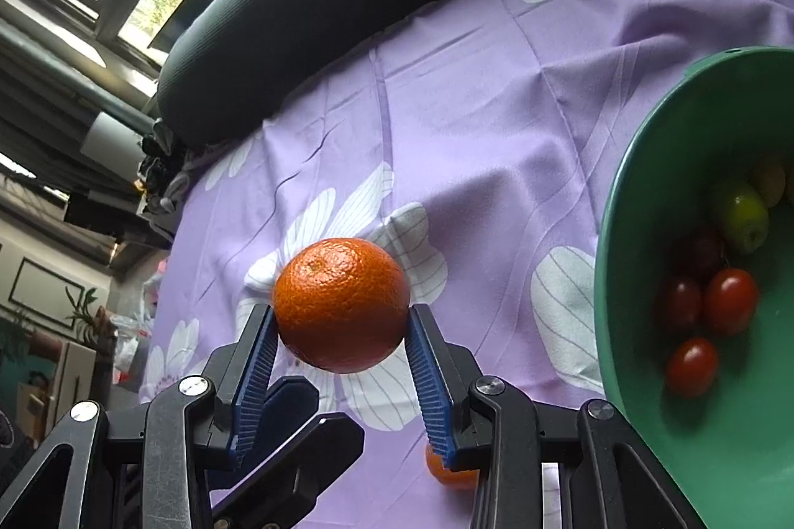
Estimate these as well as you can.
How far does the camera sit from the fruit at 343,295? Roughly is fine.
approximately 4 in

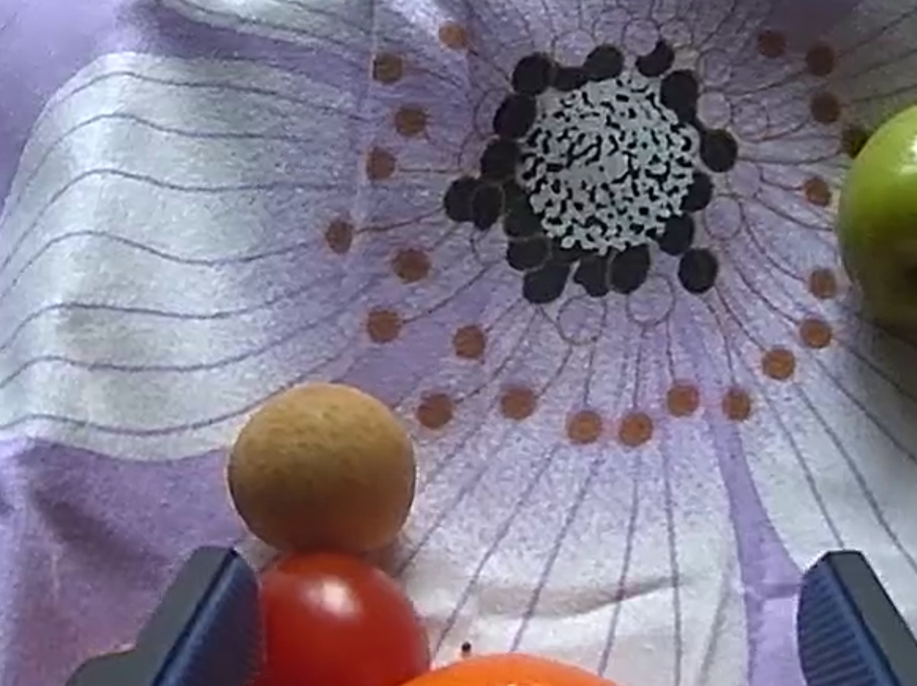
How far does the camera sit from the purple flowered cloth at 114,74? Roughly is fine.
approximately 7 in

